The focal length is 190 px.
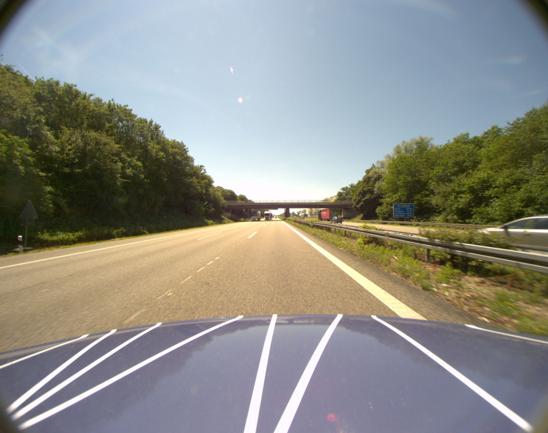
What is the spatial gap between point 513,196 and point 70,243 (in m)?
41.9

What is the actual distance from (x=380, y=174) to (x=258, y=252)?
6167cm

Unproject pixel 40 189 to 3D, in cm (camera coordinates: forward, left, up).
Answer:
(1362, 1661, 208)

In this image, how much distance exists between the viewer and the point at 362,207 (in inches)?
2444

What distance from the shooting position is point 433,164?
127 feet

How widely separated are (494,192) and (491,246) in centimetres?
2840

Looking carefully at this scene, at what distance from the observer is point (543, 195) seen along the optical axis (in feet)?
61.9

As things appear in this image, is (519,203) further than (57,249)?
Yes

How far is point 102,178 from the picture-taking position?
22610 millimetres

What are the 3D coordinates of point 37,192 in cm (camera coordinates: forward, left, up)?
(1344, 1659, 181)

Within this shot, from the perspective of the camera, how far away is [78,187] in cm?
1799

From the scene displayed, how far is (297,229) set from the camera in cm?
2223

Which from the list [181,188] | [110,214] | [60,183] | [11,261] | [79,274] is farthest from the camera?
[181,188]

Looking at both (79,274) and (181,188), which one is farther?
(181,188)

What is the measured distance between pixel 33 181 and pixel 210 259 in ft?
49.4

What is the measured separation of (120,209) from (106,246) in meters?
10.6

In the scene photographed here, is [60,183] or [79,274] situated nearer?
[79,274]

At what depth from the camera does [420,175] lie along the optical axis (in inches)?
1642

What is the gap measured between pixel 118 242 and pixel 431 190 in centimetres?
4880

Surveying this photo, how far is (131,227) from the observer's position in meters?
19.9

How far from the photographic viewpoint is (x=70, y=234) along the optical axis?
565 inches

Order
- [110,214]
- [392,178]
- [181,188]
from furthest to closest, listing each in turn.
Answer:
[392,178], [181,188], [110,214]

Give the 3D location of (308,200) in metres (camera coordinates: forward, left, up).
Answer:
(74.09, -13.02, 6.87)
